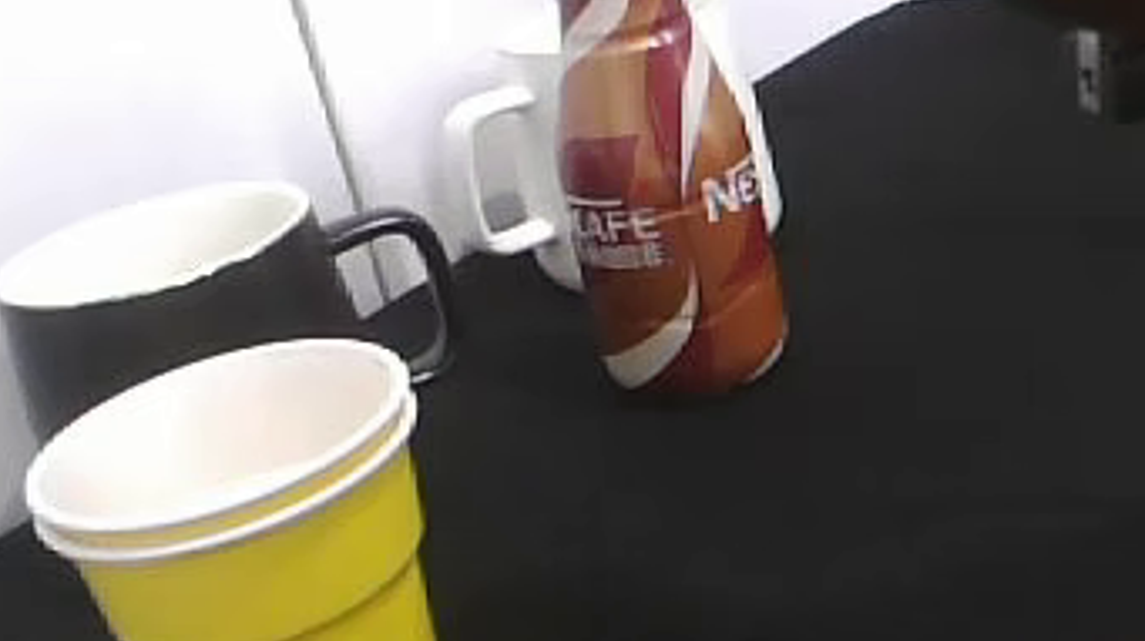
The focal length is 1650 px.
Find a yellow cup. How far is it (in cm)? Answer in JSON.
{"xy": [250, 592], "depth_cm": 29.7}
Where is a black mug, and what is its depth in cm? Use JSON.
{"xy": [186, 283], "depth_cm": 40.4}
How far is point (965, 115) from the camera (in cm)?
66.4
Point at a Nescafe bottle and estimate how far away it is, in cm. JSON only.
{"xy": [659, 182], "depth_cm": 45.7}
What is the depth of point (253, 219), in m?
0.450
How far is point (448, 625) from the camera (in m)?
0.390
